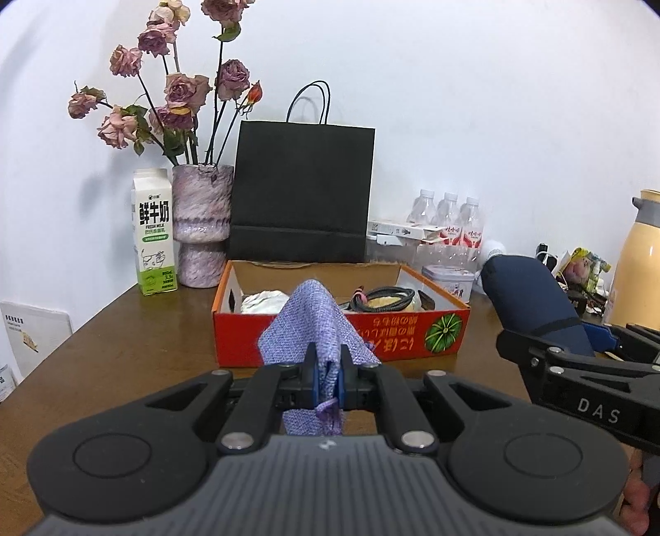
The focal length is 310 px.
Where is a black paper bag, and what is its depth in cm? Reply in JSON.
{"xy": [303, 179], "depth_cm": 53.5}
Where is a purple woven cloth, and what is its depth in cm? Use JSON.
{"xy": [310, 317], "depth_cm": 15.1}
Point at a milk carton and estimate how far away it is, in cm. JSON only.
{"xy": [152, 189], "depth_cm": 46.8}
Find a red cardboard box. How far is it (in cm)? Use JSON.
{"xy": [434, 332], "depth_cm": 37.6}
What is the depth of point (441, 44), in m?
0.562
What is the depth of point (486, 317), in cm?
53.8
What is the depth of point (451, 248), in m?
0.660
